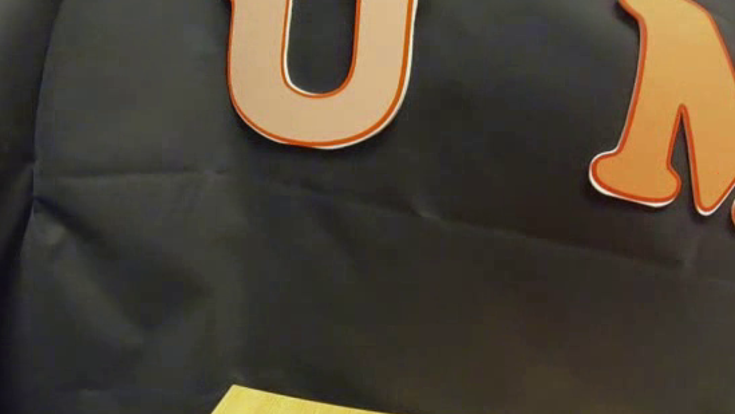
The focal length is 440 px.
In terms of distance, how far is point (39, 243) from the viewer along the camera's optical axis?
1.610 feet

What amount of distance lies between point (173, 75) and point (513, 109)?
384mm

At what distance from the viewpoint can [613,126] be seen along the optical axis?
0.375 meters

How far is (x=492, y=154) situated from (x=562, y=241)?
0.132m

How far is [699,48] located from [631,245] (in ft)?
0.861

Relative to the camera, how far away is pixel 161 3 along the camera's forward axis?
0.441m

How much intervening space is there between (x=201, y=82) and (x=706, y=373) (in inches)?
30.53

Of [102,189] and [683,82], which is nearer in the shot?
[683,82]

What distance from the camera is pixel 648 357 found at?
0.435m

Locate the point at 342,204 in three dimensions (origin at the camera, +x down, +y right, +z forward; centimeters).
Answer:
(-0.4, -2.8, 47.1)

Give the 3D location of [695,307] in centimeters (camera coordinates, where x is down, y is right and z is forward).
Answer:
(11.7, 40.0, 39.5)

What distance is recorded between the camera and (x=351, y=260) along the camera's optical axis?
0.490m

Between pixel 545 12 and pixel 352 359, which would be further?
pixel 352 359

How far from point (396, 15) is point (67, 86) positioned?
1.495ft

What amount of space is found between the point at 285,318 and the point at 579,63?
0.472m

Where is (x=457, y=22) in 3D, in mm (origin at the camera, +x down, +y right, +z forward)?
(-218, 88, 396)

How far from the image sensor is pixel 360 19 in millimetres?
418

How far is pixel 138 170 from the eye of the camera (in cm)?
48.1

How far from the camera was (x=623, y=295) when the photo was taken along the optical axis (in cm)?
42.5

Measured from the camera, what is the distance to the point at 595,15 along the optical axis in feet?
1.129
